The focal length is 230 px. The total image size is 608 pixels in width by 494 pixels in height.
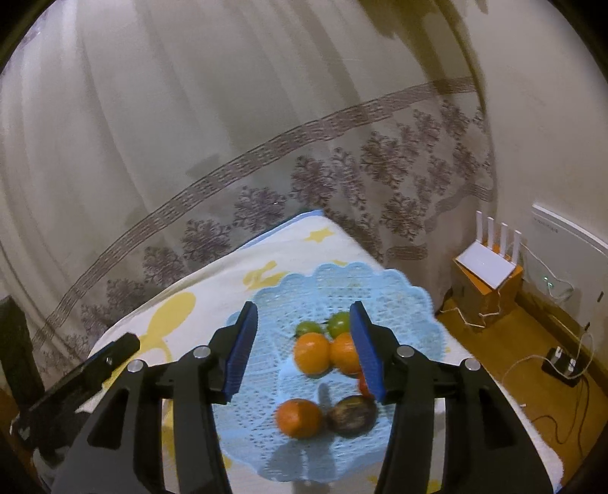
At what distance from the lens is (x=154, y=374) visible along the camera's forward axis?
0.202ft

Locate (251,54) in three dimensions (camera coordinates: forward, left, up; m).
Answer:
(0.388, 0.113, 0.443)

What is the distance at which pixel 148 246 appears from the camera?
0.519 m

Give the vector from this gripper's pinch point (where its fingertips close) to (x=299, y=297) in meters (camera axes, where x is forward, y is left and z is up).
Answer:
(0.135, 0.004, -0.020)

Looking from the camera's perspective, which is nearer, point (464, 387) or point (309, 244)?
point (464, 387)

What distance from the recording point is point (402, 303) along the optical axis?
0.194 metres

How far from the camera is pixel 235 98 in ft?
1.415

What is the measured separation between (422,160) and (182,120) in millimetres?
660

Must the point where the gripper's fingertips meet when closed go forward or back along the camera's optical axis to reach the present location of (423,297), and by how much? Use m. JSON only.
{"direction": "forward", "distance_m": 0.037}

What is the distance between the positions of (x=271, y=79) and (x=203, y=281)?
483 mm

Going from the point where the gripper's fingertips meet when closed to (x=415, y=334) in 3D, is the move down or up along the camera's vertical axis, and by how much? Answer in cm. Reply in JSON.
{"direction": "down", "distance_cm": 3.6}

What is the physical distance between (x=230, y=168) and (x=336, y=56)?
0.351m

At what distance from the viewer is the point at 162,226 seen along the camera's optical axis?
506 millimetres

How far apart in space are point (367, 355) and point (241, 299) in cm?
30.3

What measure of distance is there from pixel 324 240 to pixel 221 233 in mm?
297

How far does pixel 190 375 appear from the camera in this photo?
6.2cm

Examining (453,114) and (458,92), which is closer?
(458,92)

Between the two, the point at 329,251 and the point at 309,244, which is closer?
the point at 329,251

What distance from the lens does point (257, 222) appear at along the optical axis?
0.581 metres

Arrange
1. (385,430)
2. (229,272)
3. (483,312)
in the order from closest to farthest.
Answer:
1. (385,430)
2. (229,272)
3. (483,312)

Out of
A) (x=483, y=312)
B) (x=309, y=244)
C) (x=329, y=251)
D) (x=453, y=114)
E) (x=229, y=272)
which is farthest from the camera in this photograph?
(x=483, y=312)

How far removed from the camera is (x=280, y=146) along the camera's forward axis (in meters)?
0.504

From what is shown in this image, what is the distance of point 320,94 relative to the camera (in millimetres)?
396

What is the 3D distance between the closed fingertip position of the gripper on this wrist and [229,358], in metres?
0.060

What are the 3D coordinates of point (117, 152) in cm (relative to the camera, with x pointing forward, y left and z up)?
(38.9, 43.5, 22.7)

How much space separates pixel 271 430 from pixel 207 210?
490 millimetres

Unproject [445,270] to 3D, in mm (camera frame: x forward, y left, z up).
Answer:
(812, -580, -89)
